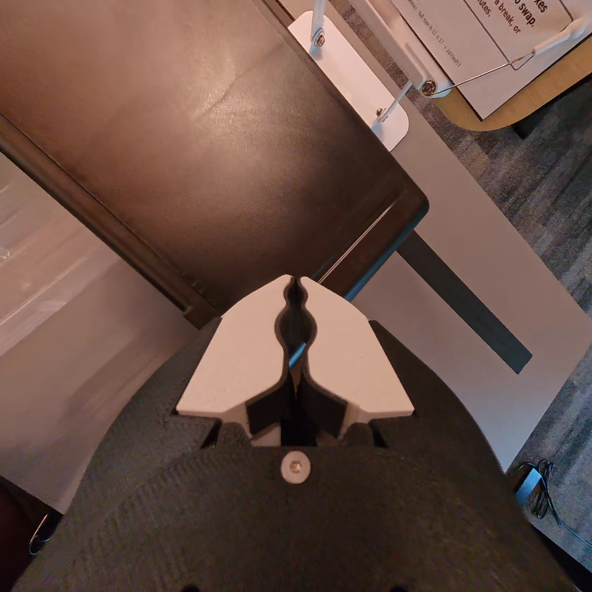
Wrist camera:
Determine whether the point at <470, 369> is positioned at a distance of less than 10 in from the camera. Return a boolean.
false

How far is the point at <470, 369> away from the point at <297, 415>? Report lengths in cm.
31.0 cm

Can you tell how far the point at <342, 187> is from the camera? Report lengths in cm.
15.2 cm

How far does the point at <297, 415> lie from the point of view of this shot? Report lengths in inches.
14.3 in

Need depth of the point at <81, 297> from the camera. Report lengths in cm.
31.1 cm

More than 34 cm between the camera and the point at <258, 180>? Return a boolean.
false

